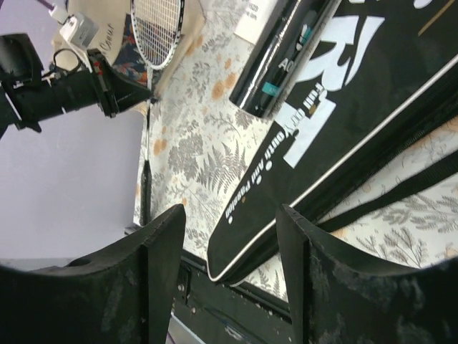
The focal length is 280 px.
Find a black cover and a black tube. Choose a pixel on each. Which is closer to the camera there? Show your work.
Black cover: at (381, 50), depth ≈ 26.0 cm
Black tube: at (290, 25), depth ≈ 36.3 cm
Comparison: 26.0 < 36.3
Answer: black cover
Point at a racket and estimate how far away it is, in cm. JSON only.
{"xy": [166, 28], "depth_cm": 45.7}
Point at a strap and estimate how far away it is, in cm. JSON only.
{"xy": [441, 170], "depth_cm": 26.3}
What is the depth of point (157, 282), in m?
0.094
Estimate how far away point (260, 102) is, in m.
0.404
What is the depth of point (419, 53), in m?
0.230
